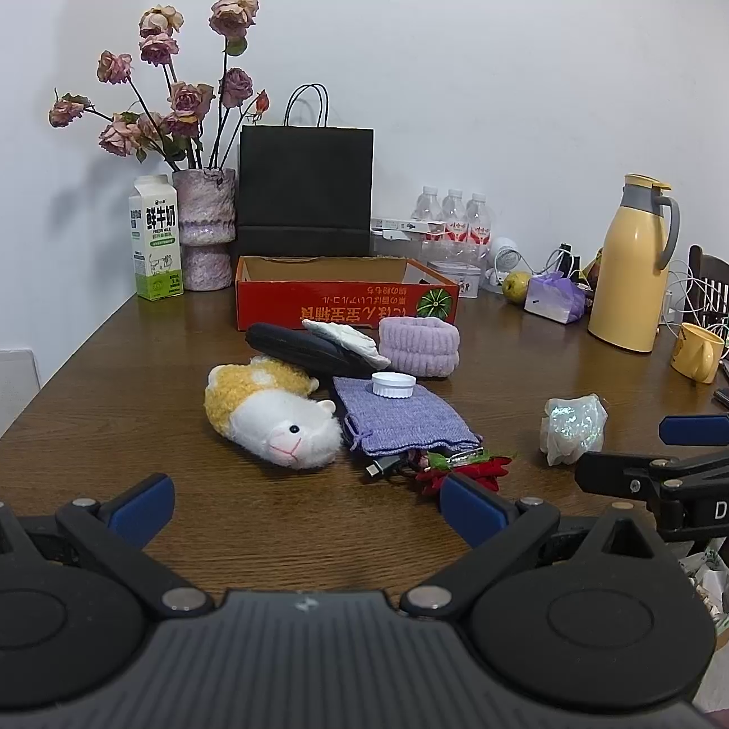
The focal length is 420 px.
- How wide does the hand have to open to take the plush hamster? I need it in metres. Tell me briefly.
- Roughly 0.111 m.
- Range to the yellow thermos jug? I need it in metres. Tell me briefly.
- Looks like 0.538 m.
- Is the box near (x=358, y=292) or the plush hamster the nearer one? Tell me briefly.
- The plush hamster is in front.
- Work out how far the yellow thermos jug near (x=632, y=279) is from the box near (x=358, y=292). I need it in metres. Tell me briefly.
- I get 0.483 m.
